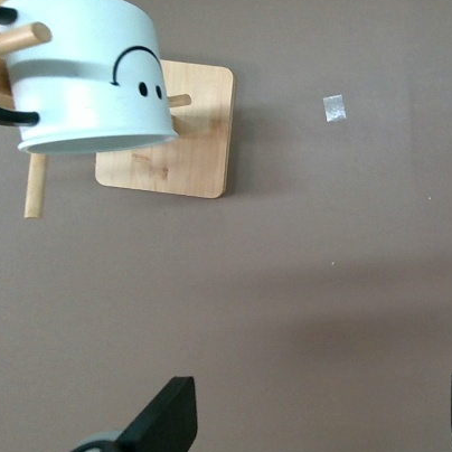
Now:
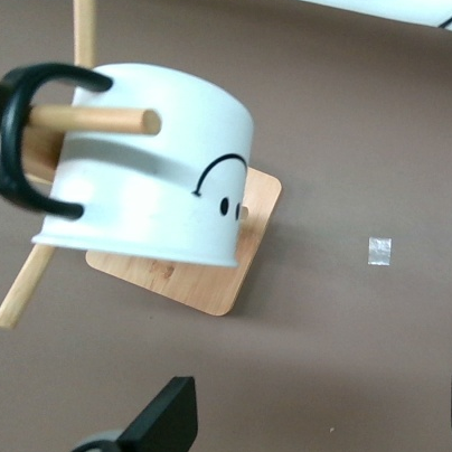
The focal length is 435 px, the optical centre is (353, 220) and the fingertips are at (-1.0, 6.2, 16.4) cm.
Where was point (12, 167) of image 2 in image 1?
out of view
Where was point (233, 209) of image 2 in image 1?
[153, 90]
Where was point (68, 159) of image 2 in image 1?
[15, 82]
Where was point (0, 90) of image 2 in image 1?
out of view
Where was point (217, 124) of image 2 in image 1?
[110, 25]
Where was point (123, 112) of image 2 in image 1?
[20, 30]
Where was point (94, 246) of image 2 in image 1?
[56, 139]
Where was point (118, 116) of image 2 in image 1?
[19, 35]
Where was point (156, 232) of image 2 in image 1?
[96, 118]
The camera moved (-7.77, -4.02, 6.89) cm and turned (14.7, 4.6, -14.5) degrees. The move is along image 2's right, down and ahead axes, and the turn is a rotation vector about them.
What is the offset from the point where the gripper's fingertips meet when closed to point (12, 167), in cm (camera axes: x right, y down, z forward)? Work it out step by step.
Same point in image 1: out of view, so can't triangulate
Depth by eye ≈ 15.9 cm
Right of the camera = (x − centre x) × depth ÷ focal length = (12 − 353) × 15.9 ÷ 435 = -12.5 cm
Down from the camera = (y − centre y) × depth ÷ focal length = (167 − 220) × 15.9 ÷ 435 = -1.9 cm
From the fingertips = (right, down, depth) − fingertips = (-12.5, -1.9, 15.9) − (-1.0, 6.2, 16.4) = (-11.5, -8.1, -0.5) cm
Between the fingers? no
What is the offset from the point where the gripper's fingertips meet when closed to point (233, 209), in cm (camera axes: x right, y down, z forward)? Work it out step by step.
Same point in image 1: (153, 90)
Lens distortion: small
Without the rotation = (153, 90) rotated by (-14.7, -4.6, 14.5) degrees = (147, 153)
Shift in x = 147 − 233 = -86 px
Pixels from centre = 147 − 353 = -206 px
Depth = (focal length × move right − pixels from centre × move ahead) ÷ shift = (435 × (-7.77) − (-206) × 6.89) ÷ (-86) = (-3379.95 − (-1419.34)) ÷ (-86) = -1960.61 ÷ (-86) = 22.8 cm
Right of the camera = (x − centre x) × depth ÷ focal length = (233 − 353) × 22.8 ÷ 435 = -6.3 cm
Down from the camera = (y − centre y) × depth ÷ focal length = (209 − 220) × 22.8 ÷ 435 = -0.6 cm
From the fingertips = (right, down, depth) − fingertips = (-6.3, -0.6, 22.8) − (-1.0, 6.2, 16.4) = (-5.3, -6.8, 6.4) cm
Between the fingers? no
